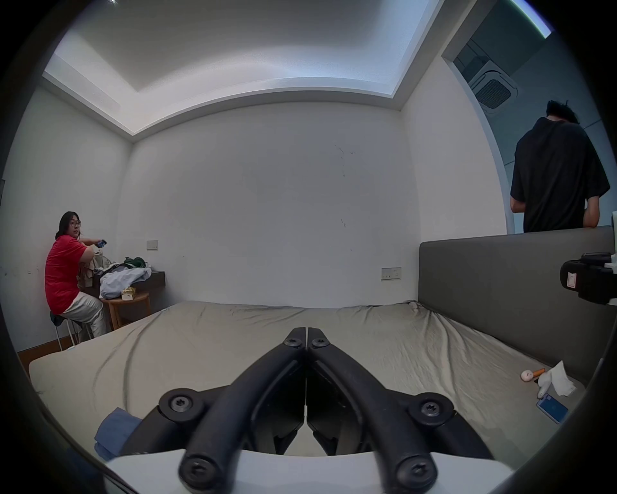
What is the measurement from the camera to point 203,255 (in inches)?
54.04

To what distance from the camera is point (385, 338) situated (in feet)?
2.602

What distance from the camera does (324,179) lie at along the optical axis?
4.522 ft

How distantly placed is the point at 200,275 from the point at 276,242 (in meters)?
0.731

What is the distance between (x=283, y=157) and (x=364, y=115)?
0.902m

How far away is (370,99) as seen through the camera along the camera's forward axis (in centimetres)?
130.5

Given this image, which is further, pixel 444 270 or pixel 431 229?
pixel 431 229

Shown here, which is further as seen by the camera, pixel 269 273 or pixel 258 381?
pixel 269 273

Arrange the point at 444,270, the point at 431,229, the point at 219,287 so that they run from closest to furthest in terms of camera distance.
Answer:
the point at 444,270, the point at 431,229, the point at 219,287

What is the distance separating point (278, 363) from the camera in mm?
70

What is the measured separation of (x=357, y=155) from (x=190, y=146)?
1.599m

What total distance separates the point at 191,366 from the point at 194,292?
1.019 metres

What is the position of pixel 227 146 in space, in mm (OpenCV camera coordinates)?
(-737, -915, 1388)

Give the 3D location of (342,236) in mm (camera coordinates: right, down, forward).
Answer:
(251, -88, 1370)

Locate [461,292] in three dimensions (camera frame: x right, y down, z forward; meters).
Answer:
(0.884, 0.256, 0.803)

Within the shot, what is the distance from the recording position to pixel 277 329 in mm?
963

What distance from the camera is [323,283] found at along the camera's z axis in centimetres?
136.4

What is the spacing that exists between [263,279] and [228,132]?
54.88 inches

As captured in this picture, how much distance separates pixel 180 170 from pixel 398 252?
2.114 metres

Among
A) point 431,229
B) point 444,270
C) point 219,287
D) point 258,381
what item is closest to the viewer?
point 258,381

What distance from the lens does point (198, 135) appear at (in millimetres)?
1391

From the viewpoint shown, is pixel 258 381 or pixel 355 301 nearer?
pixel 258 381

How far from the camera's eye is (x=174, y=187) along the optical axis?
1383mm
